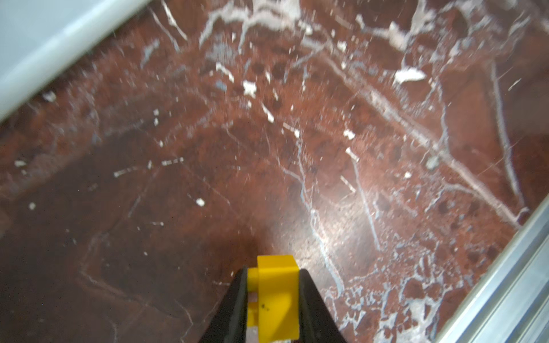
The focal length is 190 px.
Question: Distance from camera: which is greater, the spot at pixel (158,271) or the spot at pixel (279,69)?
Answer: the spot at pixel (279,69)

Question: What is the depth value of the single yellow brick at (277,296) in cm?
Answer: roughly 8.8 centimetres

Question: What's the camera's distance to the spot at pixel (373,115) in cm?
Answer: roughly 15.3 centimetres

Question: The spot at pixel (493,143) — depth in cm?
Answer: roughly 16.5 centimetres

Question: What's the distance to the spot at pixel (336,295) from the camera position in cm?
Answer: roughly 13.5 centimetres

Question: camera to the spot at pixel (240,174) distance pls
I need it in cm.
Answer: roughly 13.5 centimetres

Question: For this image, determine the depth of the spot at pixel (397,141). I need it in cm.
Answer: roughly 15.3 centimetres

